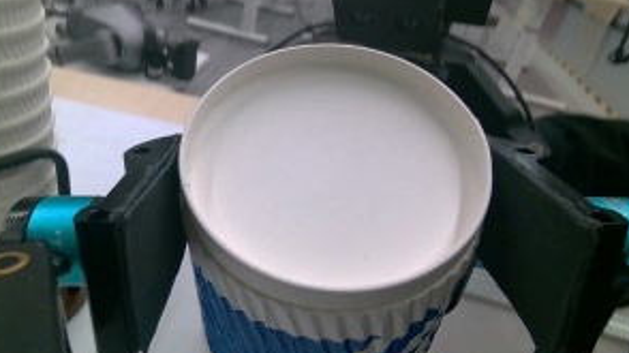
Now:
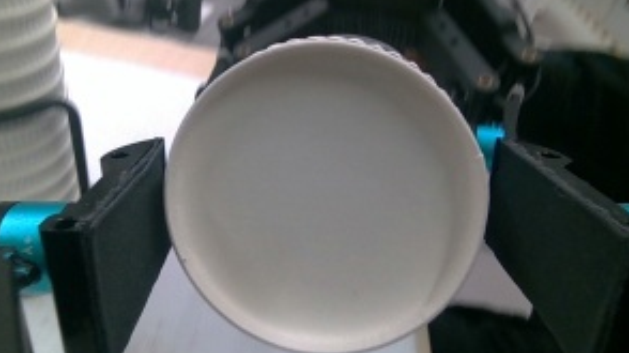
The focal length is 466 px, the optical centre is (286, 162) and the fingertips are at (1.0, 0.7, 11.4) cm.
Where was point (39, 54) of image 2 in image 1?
[30, 105]
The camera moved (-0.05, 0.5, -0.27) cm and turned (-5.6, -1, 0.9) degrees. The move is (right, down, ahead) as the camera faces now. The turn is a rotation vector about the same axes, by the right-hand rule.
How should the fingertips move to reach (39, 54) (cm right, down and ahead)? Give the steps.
Match in image 1: (30, 105)
Lens distortion: small
Corrected for the turn = (30, 105) rotated by (5.6, 1, -0.9) degrees = (35, 63)
Shift in y = 63 − 54 = 9 px, too small to triangulate
Estimated depth ≈ 23.0 cm
Right of the camera = (x − centre x) × depth / focal length = (39 − 286) × 23.0 / 466 = -12.2 cm
Down from the camera = (y − centre y) × depth / focal length = (54 − 162) × 23.0 / 466 = -5.3 cm
Offset = (right, down, depth) − fingertips = (-12.2, -5.3, 23.0) − (1.0, 0.7, 11.4) = (-13.2, -6.0, 11.6) cm
Would closing now pinch that exact spot? no
